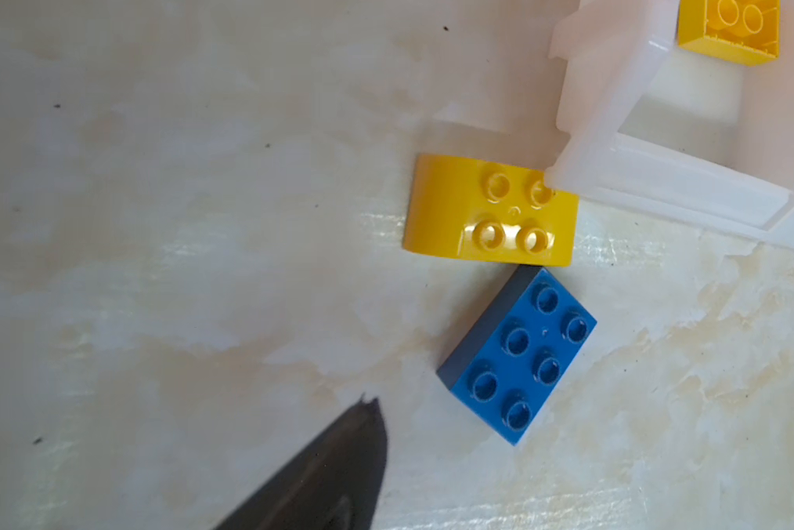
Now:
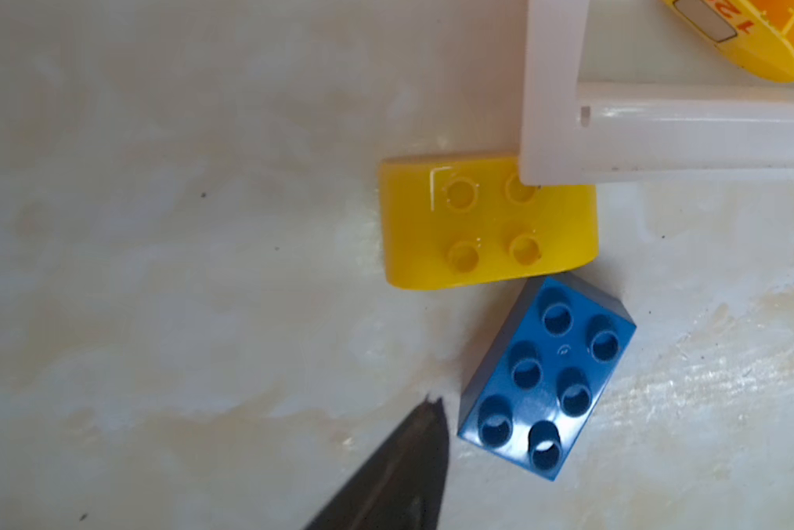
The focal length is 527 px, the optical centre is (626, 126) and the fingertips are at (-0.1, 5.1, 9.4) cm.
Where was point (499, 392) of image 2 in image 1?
[488, 357]
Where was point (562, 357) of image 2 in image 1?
[542, 337]
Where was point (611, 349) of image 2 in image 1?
[579, 335]
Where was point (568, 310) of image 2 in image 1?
[557, 294]
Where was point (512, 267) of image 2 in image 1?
[521, 253]
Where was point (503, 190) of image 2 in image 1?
[528, 190]
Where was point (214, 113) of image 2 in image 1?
[296, 81]
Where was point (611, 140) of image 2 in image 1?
[620, 167]
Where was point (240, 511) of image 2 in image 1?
[204, 457]
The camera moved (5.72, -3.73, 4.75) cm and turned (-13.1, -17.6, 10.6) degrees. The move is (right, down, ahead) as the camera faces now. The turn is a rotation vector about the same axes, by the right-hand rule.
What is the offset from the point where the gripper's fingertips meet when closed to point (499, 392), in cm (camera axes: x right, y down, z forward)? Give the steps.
Match in image 1: (488, 357)
Lens distortion: small
With the camera's turn undone = (488, 357) rotated by (13.1, 17.6, -10.6) degrees = (686, 226)
Parallax in x = 686 − 499 = 187 px
Pixels from centre = 686 − 626 = 60 px
Depth = (focal length × move right − pixels from centre × move ahead) / parallax = (527 × 5.72 − 60 × 4.75) / 187 = (3014.44 − 285) / 187 = 2729.44 / 187 = 14.6 cm
Right of the camera ≈ -3.5 cm
Down from the camera ≈ 6.8 cm
Offset = (right, down, depth) − fingertips = (-3.5, 6.8, 14.6) − (-0.1, 5.1, 9.4) = (-3.4, 1.7, 5.2) cm
Between the fingers? no
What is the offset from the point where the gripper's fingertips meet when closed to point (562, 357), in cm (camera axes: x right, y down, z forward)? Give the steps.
Match in image 1: (542, 337)
Lens distortion: small
With the camera's turn undone = (542, 337) rotated by (13.1, 17.6, -10.6) degrees = (733, 204)
Parallax in x = 733 − 562 = 171 px
Pixels from centre = 733 − 626 = 107 px
Depth = (focal length × move right − pixels from centre × move ahead) / parallax = (527 × 5.72 − 107 × 4.75) / 171 = (3014.44 − 508.25) / 171 = 2506.19 / 171 = 14.7 cm
Right of the camera ≈ -1.8 cm
Down from the camera ≈ 6.0 cm
Offset = (right, down, depth) − fingertips = (-1.8, 6.0, 14.7) − (-0.1, 5.1, 9.4) = (-1.7, 0.9, 5.3) cm
Between the fingers? no
